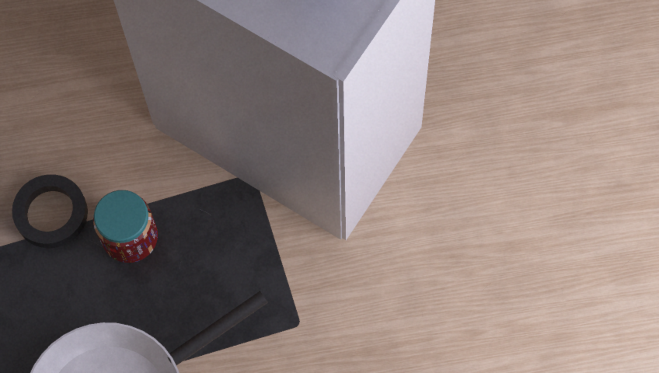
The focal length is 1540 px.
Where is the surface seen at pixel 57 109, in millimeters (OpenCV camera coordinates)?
(-444, -126, 2519)

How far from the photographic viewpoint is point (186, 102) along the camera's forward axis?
229.0 centimetres

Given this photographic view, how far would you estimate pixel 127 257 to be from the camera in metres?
2.395

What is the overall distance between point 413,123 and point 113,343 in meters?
0.576

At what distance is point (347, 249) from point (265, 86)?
1.568 ft

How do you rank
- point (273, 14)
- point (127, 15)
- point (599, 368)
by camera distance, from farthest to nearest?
point (599, 368) > point (127, 15) > point (273, 14)

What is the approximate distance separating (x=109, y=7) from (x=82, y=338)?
57.7 centimetres

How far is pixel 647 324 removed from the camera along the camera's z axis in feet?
7.808

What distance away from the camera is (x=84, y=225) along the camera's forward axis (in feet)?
8.028

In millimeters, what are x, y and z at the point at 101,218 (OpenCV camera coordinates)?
(-345, 49, 2338)

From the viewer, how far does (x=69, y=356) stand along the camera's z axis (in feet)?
7.755

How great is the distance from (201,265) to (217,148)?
18.6 cm

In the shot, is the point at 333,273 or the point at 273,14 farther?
the point at 333,273

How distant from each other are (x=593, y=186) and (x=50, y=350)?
2.908 feet

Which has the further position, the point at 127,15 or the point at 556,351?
the point at 556,351

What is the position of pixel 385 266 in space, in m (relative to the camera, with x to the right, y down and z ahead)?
(0.087, 0.126, 2.418)

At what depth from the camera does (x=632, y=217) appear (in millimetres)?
2440

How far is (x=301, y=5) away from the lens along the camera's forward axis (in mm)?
1895

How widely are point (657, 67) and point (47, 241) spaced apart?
1025 mm

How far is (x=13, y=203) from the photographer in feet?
7.996

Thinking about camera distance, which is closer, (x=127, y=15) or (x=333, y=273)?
(x=127, y=15)

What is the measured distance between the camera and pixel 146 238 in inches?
93.05

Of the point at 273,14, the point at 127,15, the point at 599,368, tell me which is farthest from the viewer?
the point at 599,368
